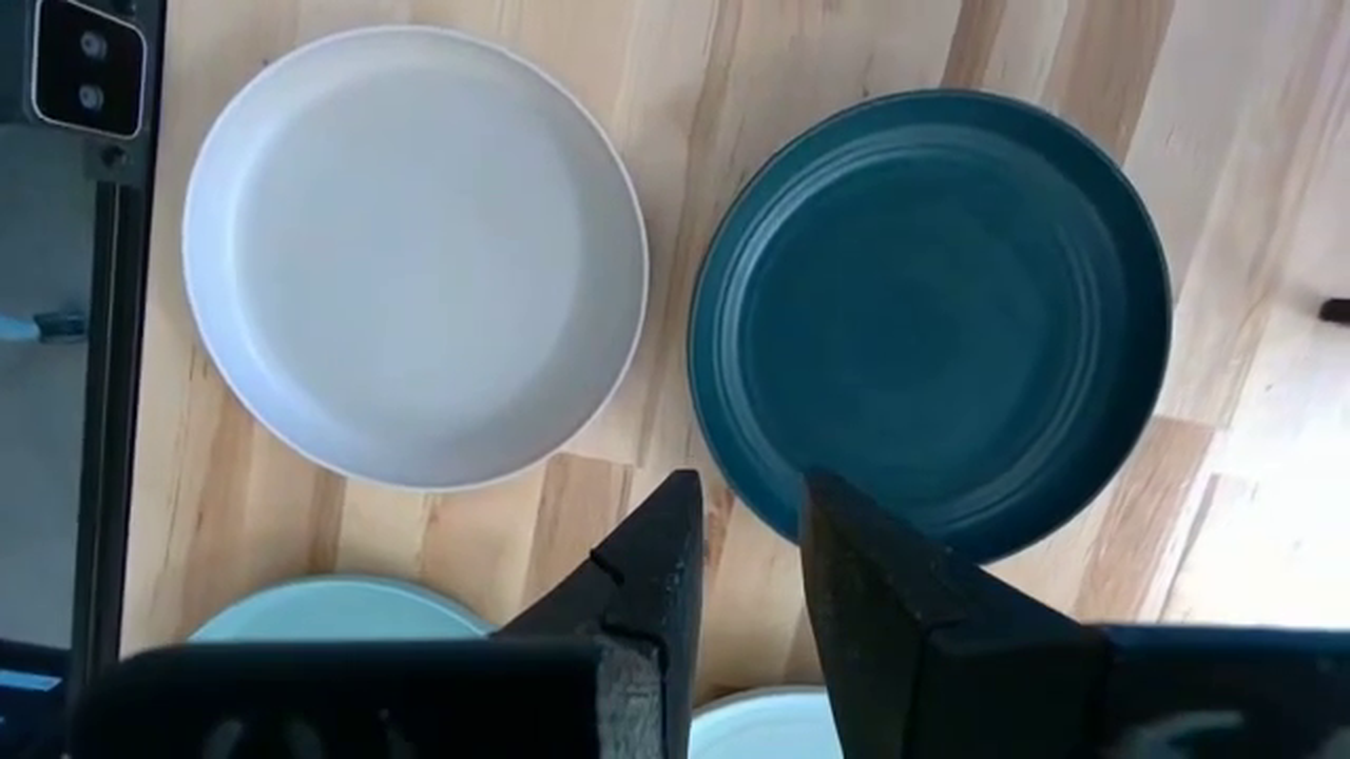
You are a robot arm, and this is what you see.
How far is the off-white plate seen at column 412, row 254 from where the picture was taken (mm)? Return JSON.
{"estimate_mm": 292}
How far away does the charcoal plate seen at column 929, row 317 sit from the point where this was shot (mm)? Return JSON.
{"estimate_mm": 299}
Tell me if the off-white plate seen at column 412, row 254 would slide into a 80 mm opening without touching the sides. Return JSON.
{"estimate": false}
For the log: distance between the off-white plate seen at column 412, row 254 and the charcoal plate seen at column 929, row 317 (mm)? Return JSON.
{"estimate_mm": 225}
